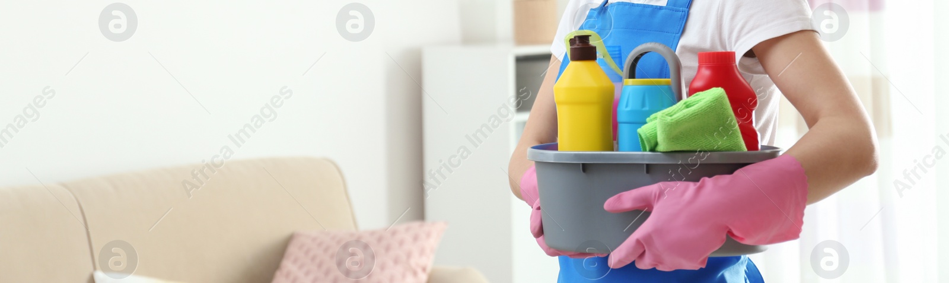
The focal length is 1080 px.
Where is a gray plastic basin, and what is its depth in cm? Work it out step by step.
Position in the image: (611, 178)
Opposite edges: (541, 200), (780, 151)
Size in pixels = √((780 - 541)² + (200 - 151)²) = 244 px
True size ≈ 33.6 cm
Distance from the camera = focal length · true size / size in pixels = 1080 · 33.6 / 244 = 148.7 cm
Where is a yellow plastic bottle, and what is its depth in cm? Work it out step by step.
Position in the image: (583, 102)
Opposite edges: (582, 35), (586, 150)
Size in pixels = √((586 - 582)² + (150 - 35)²) = 115 px
True size ≈ 15.8 cm
Distance from the camera = focal length · true size / size in pixels = 1080 · 15.8 / 115 = 148.4 cm
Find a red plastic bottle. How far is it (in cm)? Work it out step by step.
Position in the image: (733, 88)
Opposite edges: (704, 52), (759, 147)
Size in pixels = √((759 - 704)² + (147 - 52)²) = 110 px
True size ≈ 14.9 cm
Distance from the camera = focal length · true size / size in pixels = 1080 · 14.9 / 110 = 146.3 cm
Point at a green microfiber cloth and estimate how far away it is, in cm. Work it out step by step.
Position in the image: (694, 126)
Opposite edges: (639, 133), (735, 120)
Size in pixels = √((735 - 639)² + (133 - 120)²) = 97 px
True size ≈ 12.2 cm
Distance from the camera = focal length · true size / size in pixels = 1080 · 12.2 / 97 = 135.8 cm
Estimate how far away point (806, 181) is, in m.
1.44
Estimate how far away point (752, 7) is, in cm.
156.0
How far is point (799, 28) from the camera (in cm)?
152.5
